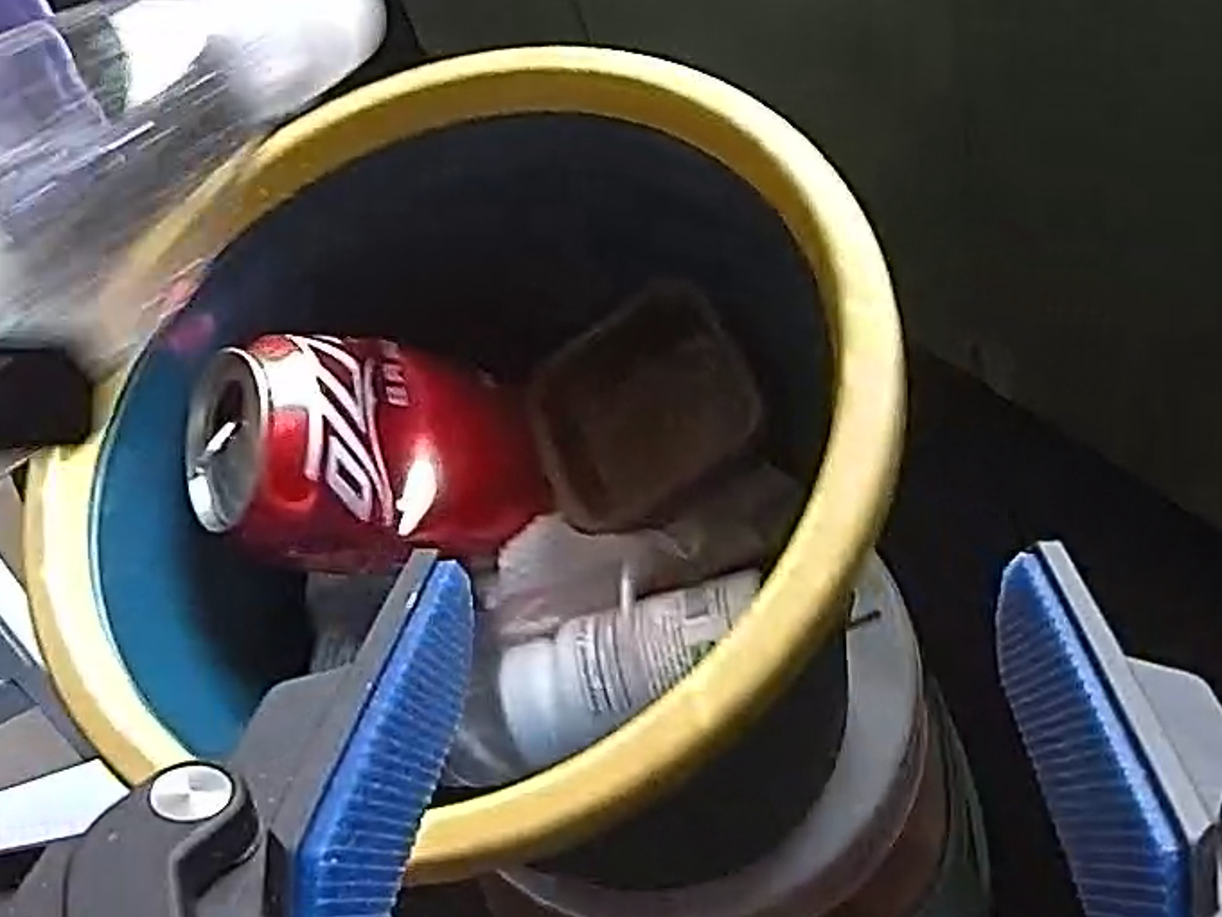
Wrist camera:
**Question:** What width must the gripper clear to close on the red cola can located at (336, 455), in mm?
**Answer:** Probably around 72 mm.

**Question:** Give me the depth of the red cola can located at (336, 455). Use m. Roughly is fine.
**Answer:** 0.31 m from the camera.

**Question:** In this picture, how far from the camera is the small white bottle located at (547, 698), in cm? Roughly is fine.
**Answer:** That's 31 cm.

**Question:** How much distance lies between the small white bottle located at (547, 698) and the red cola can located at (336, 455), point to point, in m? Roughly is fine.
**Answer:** Estimated: 0.09 m.

